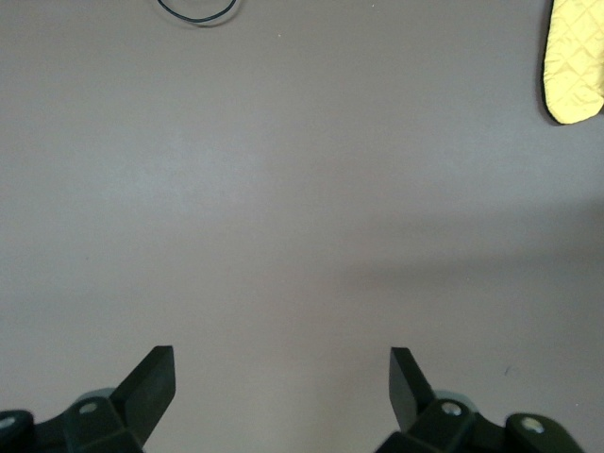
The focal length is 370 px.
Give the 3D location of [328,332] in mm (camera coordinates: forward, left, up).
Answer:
(627, -41, -175)

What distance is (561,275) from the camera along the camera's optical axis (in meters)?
0.615

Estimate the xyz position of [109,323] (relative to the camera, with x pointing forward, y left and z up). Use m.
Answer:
(0.628, 0.337, -0.160)

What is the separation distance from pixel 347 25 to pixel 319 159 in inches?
8.52

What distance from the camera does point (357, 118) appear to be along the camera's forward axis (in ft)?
1.943

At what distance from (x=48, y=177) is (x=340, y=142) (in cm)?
48.8

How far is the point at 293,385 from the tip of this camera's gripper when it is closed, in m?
0.516

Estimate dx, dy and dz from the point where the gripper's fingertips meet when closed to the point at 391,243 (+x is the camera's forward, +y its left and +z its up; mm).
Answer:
(446, -154, 40)

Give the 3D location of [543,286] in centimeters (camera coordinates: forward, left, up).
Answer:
(61.7, -40.5, -9.5)

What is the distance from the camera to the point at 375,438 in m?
0.646

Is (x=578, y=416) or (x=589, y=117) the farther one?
(x=578, y=416)

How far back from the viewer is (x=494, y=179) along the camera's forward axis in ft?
1.970

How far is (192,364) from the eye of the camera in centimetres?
63.4

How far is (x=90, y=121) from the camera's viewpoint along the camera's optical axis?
1.955 ft

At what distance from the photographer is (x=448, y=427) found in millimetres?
97

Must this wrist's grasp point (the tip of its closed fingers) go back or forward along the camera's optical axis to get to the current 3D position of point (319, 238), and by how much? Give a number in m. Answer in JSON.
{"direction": "forward", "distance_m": 0.446}

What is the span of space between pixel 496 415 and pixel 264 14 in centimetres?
78.6

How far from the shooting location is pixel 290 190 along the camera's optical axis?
1.981 ft

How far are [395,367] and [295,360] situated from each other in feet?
1.720

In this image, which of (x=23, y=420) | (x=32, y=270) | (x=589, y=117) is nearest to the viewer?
(x=23, y=420)

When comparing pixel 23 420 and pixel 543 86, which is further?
pixel 543 86

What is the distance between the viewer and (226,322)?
62.6cm

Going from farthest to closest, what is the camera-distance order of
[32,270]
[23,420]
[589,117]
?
[32,270]
[589,117]
[23,420]

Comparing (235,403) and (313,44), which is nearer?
(313,44)

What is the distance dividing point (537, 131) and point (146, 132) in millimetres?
640

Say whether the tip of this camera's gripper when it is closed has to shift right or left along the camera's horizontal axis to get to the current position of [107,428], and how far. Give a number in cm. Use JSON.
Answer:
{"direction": "left", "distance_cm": 4.5}

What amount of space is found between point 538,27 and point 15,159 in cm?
87.7
